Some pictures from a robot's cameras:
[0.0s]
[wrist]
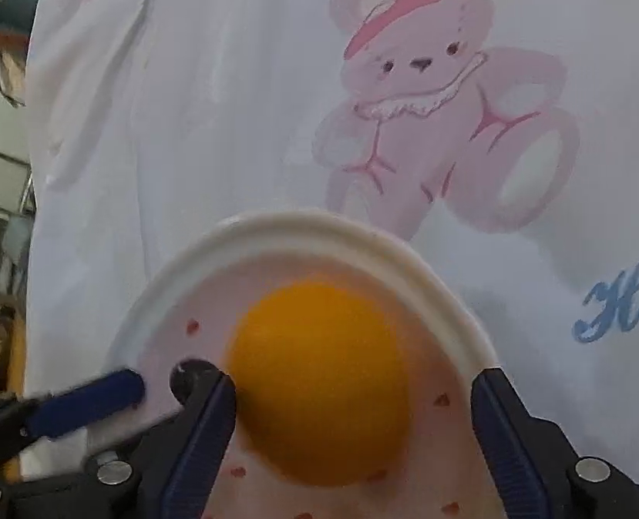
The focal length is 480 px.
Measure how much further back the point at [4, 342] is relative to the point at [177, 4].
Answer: The range offset of the point at [4, 342] beyond the point at [177, 4] is 49.5 inches.
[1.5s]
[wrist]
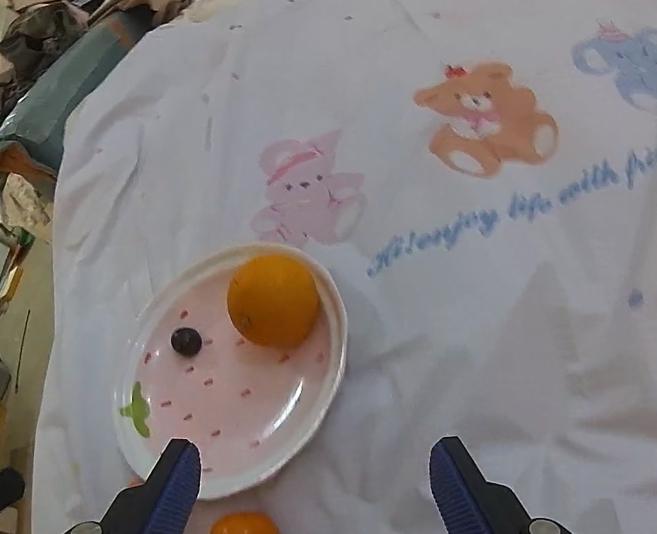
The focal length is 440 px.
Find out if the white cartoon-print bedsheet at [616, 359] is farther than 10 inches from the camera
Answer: No
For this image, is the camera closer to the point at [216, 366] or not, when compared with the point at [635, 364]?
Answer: No
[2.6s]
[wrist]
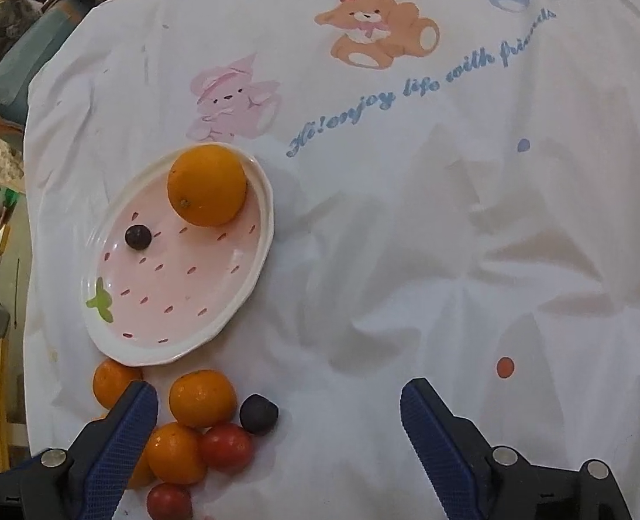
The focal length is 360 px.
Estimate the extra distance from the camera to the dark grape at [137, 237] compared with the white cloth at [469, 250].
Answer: In this image, the dark grape at [137, 237] is behind the white cloth at [469, 250] by roughly 3.9 inches.
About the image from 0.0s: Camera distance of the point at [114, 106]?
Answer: Looking through the camera, the point at [114, 106] is about 12.7 inches away.
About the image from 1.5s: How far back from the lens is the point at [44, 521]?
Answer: The point at [44, 521] lies at roughly 11.0 inches from the camera.
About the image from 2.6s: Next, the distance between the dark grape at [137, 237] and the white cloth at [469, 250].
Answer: In the real scene, the dark grape at [137, 237] and the white cloth at [469, 250] are separated by 10.7 inches, point to point.
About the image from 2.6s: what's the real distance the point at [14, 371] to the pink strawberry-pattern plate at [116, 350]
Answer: Going straight from the point at [14, 371] to the pink strawberry-pattern plate at [116, 350] covers 63.9 inches.
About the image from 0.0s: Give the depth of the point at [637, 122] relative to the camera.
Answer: The camera depth at the point at [637, 122] is 4.6 inches.
